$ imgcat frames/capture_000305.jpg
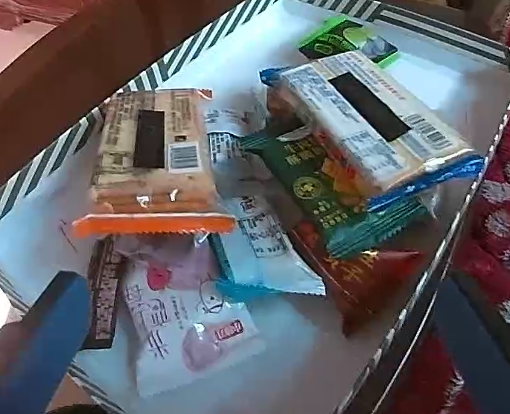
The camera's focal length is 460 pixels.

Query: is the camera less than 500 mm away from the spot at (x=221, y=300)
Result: Yes
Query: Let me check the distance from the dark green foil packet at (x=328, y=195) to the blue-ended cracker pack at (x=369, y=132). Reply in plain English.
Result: Roughly 36 mm in a straight line.
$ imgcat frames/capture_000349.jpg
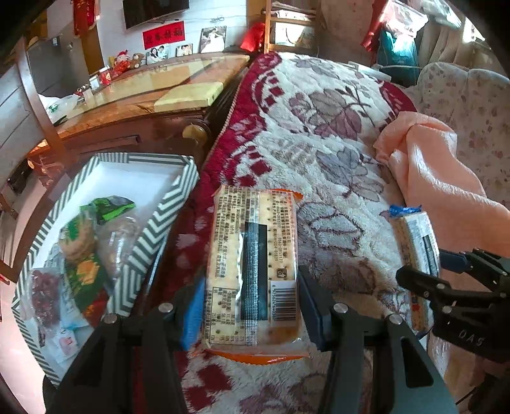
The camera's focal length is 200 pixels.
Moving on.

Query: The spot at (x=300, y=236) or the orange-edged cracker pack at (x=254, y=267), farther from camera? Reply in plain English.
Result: The spot at (x=300, y=236).
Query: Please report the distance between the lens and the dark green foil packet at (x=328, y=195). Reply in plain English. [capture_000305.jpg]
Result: Maybe 212 mm.
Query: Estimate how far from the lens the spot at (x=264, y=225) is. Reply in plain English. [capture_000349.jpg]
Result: The camera is 122 mm from the spot at (x=264, y=225).
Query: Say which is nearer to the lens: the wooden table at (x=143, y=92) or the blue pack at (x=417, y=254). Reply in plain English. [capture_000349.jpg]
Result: Going with the blue pack.
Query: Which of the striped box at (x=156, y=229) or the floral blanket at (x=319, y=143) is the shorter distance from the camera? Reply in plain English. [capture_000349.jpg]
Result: The nearer one is the striped box.
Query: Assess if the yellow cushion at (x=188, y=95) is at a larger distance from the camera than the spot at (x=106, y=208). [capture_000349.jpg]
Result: Yes
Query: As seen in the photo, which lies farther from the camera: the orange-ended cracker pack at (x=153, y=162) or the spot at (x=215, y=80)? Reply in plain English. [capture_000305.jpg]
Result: The spot at (x=215, y=80).
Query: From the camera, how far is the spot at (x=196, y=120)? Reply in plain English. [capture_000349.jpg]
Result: 483 mm from the camera.
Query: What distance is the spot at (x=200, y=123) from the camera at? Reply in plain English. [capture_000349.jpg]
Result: Roughly 491 mm.
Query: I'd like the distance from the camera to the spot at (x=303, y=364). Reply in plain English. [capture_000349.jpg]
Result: The spot at (x=303, y=364) sits about 137 mm away.
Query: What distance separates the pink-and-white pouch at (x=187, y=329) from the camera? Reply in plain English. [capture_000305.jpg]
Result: I'd say 206 mm.
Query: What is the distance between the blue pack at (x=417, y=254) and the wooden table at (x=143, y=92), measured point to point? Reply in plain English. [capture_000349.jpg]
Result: It comes to 813 mm.
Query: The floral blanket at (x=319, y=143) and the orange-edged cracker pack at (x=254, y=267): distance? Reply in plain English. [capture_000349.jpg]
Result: It comes to 288 mm.
